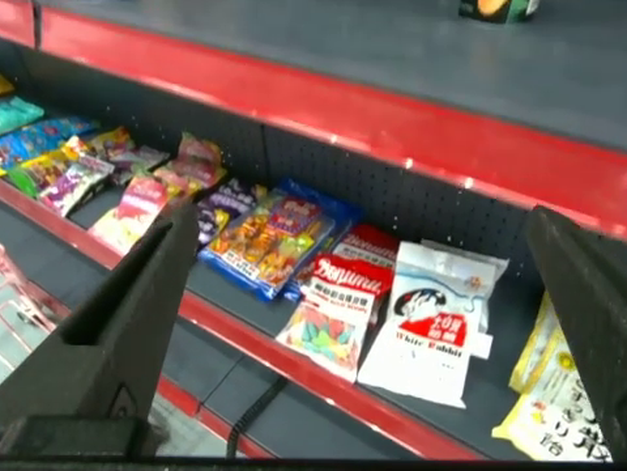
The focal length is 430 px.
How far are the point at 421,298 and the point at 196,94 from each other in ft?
1.354

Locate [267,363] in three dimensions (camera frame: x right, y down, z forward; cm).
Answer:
(-6.7, 19.1, 64.6)

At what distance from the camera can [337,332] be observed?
61.0 centimetres

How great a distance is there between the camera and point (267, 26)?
0.384 meters

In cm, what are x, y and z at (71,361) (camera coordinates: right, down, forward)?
(-4.2, 2.2, 7.6)

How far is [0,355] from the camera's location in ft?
3.846

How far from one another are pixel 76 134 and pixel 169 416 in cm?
72.1

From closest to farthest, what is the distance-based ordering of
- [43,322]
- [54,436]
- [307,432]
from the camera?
1. [54,436]
2. [307,432]
3. [43,322]

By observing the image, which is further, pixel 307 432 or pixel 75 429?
pixel 307 432

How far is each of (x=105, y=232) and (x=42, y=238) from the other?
2.300 ft

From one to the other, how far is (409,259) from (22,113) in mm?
1053

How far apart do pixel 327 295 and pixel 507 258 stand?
0.978ft

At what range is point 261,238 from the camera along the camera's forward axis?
73.1 cm

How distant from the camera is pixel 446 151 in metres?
0.258

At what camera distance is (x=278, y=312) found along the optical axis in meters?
0.660

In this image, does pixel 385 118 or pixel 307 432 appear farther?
pixel 307 432

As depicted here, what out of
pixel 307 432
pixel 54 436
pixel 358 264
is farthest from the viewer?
pixel 307 432

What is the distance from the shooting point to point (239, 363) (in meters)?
1.036

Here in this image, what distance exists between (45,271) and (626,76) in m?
1.395

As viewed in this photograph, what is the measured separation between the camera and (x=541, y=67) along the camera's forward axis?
29.7 centimetres

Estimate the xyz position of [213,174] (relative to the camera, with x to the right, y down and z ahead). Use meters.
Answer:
(-0.207, -0.126, 0.914)

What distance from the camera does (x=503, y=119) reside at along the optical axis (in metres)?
0.240

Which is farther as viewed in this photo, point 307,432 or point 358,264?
point 307,432
